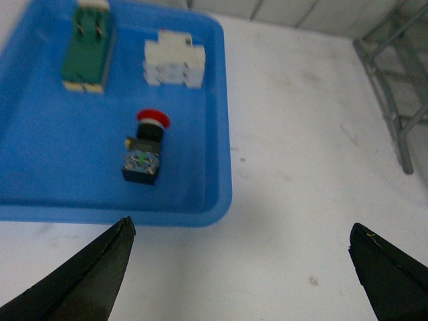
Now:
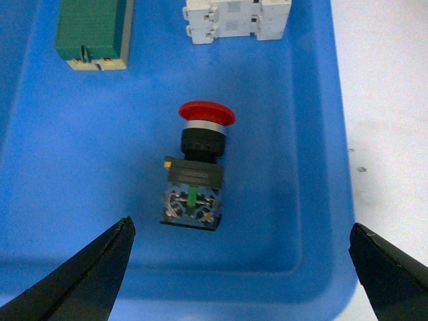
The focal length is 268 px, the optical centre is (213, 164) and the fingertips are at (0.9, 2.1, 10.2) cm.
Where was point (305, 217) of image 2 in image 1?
[207, 179]
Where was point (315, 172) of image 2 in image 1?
[213, 155]
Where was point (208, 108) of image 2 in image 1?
[155, 112]
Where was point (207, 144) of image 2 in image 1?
[152, 131]
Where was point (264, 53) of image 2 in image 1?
[190, 94]
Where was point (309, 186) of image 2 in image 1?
[210, 163]
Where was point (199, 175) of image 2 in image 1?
[147, 146]
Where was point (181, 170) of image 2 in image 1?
[136, 143]
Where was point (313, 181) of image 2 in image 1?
[212, 160]
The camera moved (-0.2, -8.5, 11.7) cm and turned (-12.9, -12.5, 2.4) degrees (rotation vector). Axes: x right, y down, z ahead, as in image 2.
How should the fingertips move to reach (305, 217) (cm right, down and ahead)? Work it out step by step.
In image 1: (207, 179)
Lens distortion: small
With the camera's turn undone = (207, 179) rotated by (12.9, 12.5, -2.4) degrees = (266, 117)
Parallax in y = 117 - 217 = -100 px
Pixels from centre = 117 - 164 = -47 px
Depth = (focal length * move down - pixels from centre * move ahead) / parallax = (268 * (-8.5) - (-47) * 11.7) / (-100) = (-2278 - (-549.9)) / (-100) = -1728.1 / (-100) = 17.3 cm
Right of the camera = (x - centre x) * depth / focal length = (305 - 213) * 17.3 / 268 = 5.9 cm
Down from the camera = (y - centre y) * depth / focal length = (217 - 164) * 17.3 / 268 = 3.4 cm
From the fingertips = (right, down, depth) - fingertips = (5.9, 3.4, 17.3) - (0.9, 2.1, 10.2) = (5.0, 1.3, 7.1) cm
Between the fingers? no
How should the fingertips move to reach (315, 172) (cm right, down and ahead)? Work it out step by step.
In image 1: (213, 155)
Lens distortion: small
With the camera's turn undone = (213, 155) rotated by (12.9, 12.5, -2.4) degrees = (272, 91)
Parallax in y = 91 - 172 = -81 px
Pixels from centre = 91 - 164 = -73 px
Depth = (focal length * move down - pixels from centre * move ahead) / parallax = (268 * (-8.5) - (-73) * 11.7) / (-81) = (-2278 - (-854.1)) / (-81) = -1423.9 / (-81) = 17.6 cm
Right of the camera = (x - centre x) * depth / focal length = (315 - 213) * 17.6 / 268 = 6.7 cm
Down from the camera = (y - centre y) * depth / focal length = (172 - 164) * 17.6 / 268 = 0.5 cm
From the fingertips = (right, down, depth) - fingertips = (6.7, 0.5, 17.6) - (0.9, 2.1, 10.2) = (5.8, -1.6, 7.4) cm
Between the fingers? no
